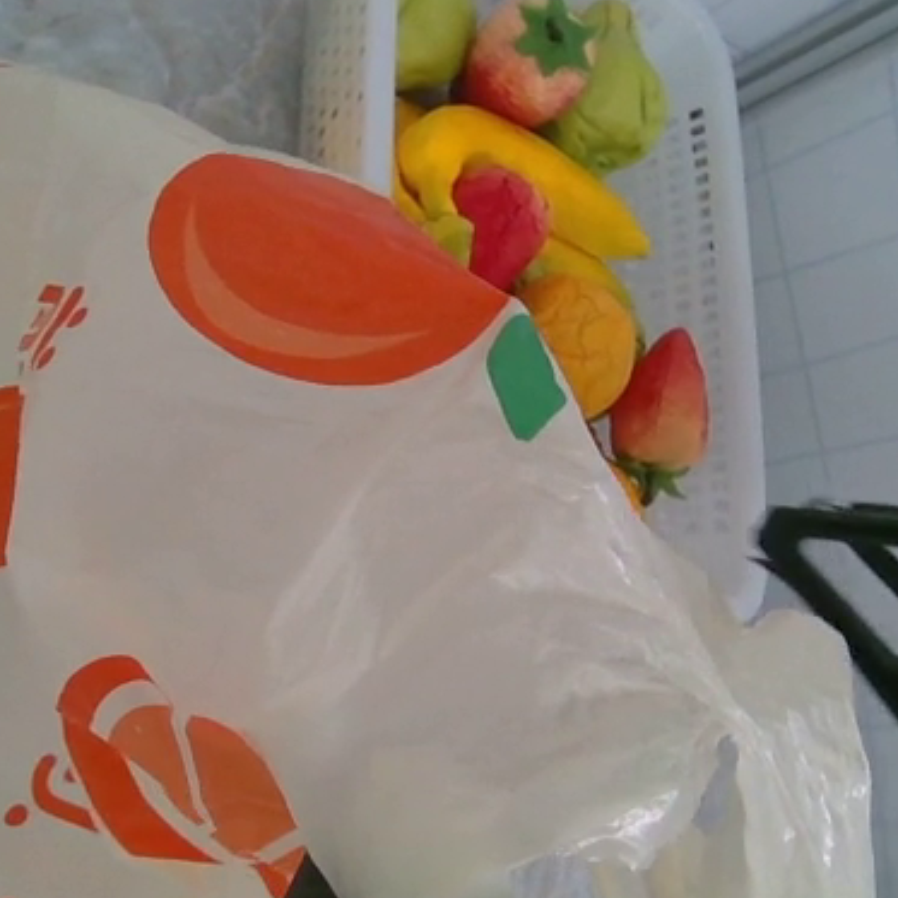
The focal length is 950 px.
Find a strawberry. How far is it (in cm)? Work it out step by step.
Pixel: (530, 61)
Edge pixels: (477, 34), (586, 79)
Span in the image = √((586 − 477)² + (79 − 34)²) = 118 px
Physical span ≈ 5.2 cm
Depth = focal length × physical span ÷ span in the image = 950 × 5.2 ÷ 118 = 41.9 cm
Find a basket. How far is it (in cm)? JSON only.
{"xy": [684, 193], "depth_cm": 52.6}
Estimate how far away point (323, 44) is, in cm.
42.5
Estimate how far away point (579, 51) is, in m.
0.41
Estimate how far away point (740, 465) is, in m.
0.47
